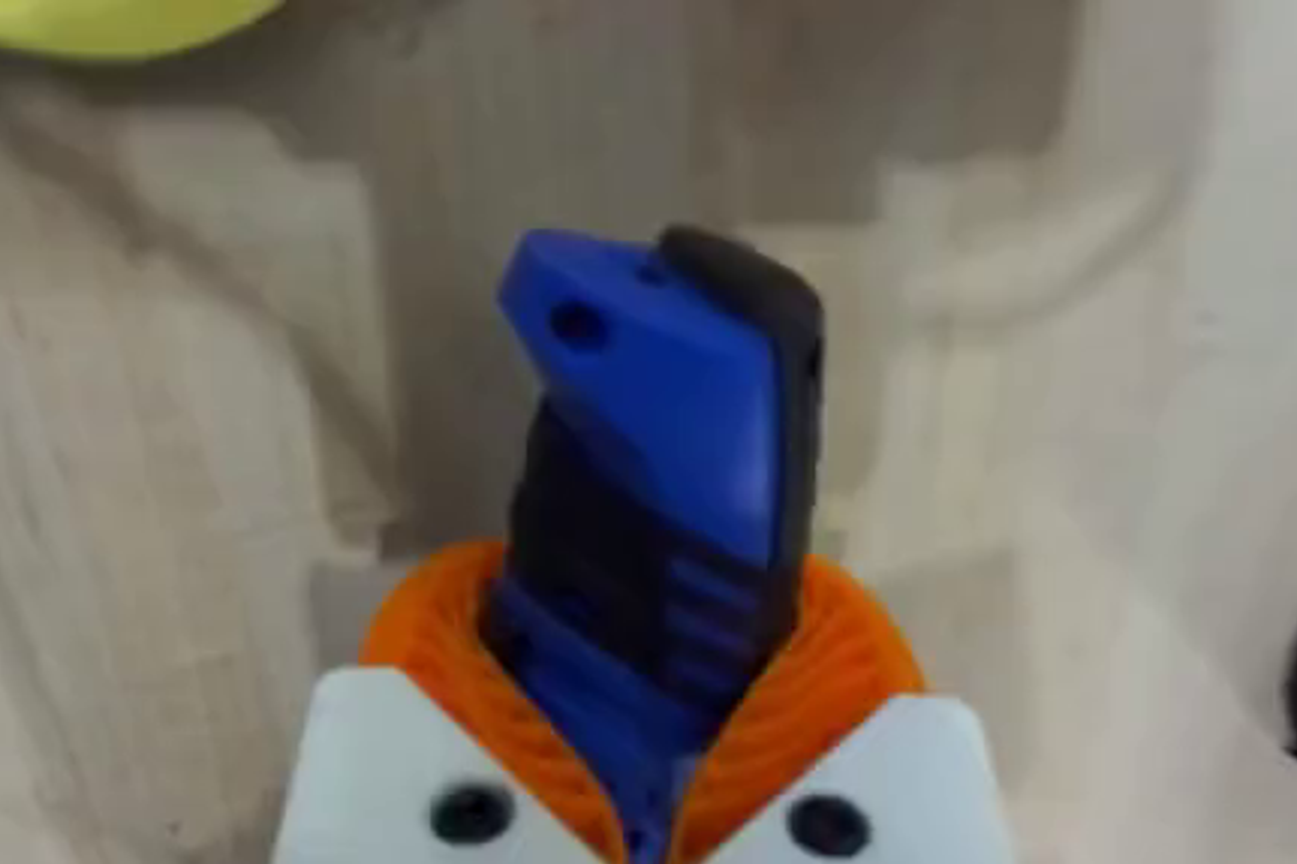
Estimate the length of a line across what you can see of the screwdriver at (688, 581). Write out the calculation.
Physical size ~ 4.5 cm
Edges: (503, 573), (797, 586)
Size in pixels = sqrt((797 - 503)**2 + (586 - 573)**2) = 294 px
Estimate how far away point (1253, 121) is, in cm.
20.2
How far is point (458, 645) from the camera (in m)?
0.16
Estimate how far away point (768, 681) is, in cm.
15.5
